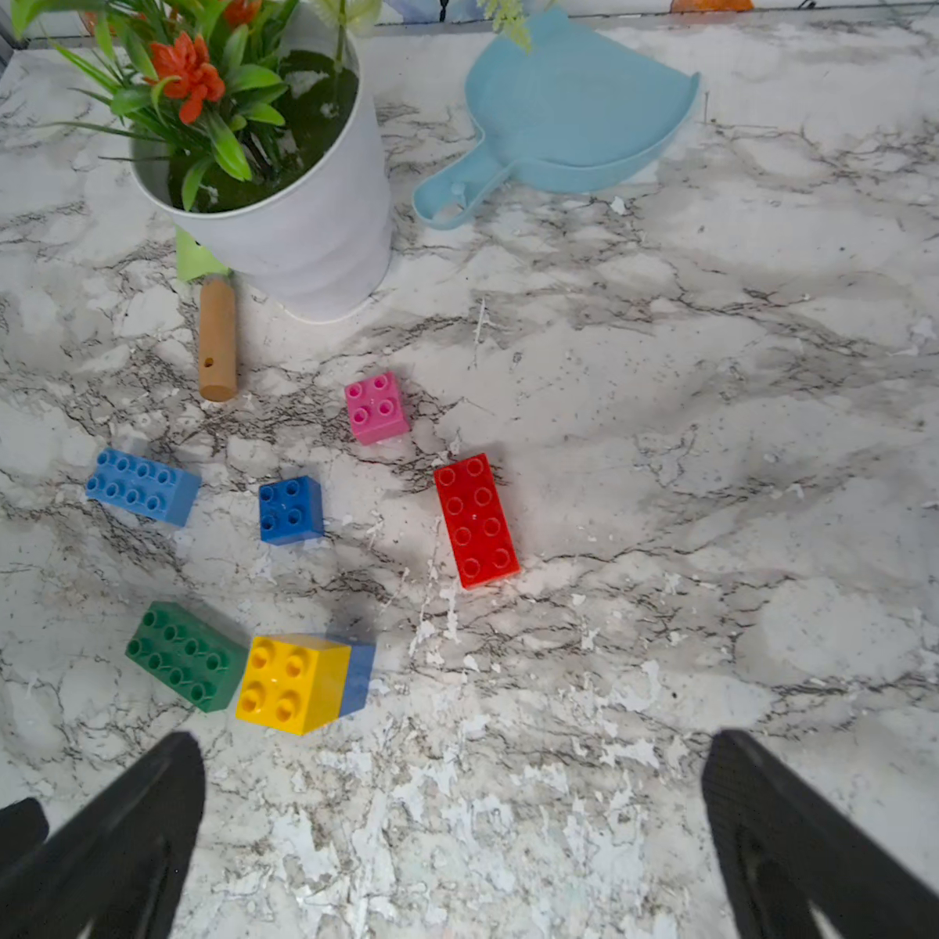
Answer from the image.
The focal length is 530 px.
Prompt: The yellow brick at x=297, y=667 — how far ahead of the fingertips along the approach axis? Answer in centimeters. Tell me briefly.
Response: It's 9.9 cm.

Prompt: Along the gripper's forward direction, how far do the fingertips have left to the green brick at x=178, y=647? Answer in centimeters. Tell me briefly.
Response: 16.0 cm or so.

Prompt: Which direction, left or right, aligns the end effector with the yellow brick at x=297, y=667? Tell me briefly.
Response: I'd say left.

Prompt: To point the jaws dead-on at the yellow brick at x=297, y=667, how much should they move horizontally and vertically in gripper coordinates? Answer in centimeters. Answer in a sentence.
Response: It's 6.0 cm left and 8.1 cm down in the gripper's frame.

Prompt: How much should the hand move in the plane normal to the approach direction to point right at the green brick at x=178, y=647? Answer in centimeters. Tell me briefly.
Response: Move 15.0 cm left and 13.1 cm down.

